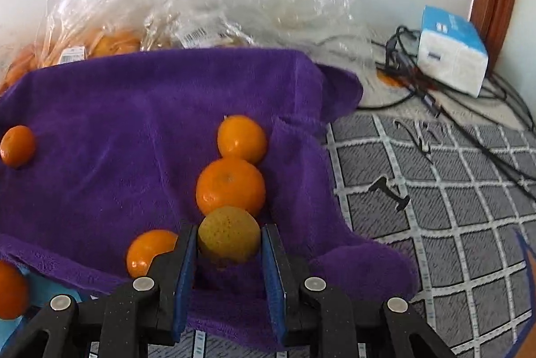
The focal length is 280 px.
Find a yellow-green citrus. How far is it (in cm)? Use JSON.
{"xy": [229, 232], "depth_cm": 10.8}
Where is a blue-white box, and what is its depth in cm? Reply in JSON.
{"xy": [452, 54], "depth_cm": 21.0}
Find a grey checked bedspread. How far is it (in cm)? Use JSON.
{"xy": [425, 215], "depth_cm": 14.6}
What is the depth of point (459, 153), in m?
0.176
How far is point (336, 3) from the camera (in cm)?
26.2
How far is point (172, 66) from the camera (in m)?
0.244
